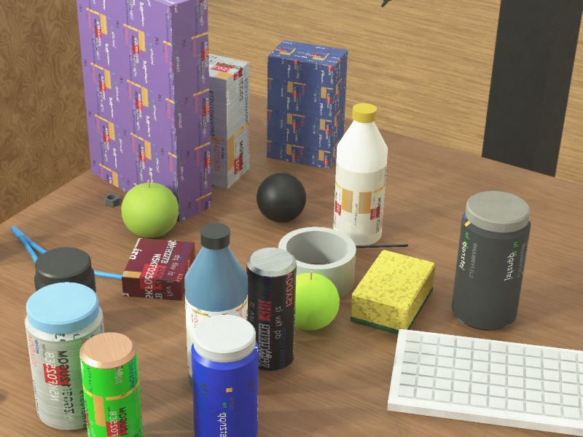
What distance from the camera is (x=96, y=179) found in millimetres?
1558

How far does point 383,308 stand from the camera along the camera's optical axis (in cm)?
124.9

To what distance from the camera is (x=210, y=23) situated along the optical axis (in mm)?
4528

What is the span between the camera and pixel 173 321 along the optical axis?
127.4 cm

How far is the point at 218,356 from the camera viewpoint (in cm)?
102.1

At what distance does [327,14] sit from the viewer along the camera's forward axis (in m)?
4.647

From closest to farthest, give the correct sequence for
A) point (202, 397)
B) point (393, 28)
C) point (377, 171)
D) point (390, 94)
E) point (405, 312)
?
point (202, 397), point (405, 312), point (377, 171), point (390, 94), point (393, 28)

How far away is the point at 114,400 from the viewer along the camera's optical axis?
101.7 cm

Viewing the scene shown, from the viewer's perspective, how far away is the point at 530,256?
1.407 meters

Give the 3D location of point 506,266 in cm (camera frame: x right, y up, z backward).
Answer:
(24.0, -5.4, -121.8)

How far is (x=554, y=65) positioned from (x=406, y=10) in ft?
6.566

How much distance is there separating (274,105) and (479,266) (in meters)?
0.477

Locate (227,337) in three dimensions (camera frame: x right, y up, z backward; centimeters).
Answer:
(-6.1, -11.3, -103.6)

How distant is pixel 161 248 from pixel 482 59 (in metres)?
3.118

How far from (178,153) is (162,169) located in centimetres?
4.5

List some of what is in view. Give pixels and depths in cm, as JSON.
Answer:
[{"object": "can", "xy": [272, 306], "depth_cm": 114.8}, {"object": "jar", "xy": [490, 260], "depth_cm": 121.4}]

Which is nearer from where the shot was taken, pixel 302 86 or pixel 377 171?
pixel 377 171

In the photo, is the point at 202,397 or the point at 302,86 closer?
the point at 202,397
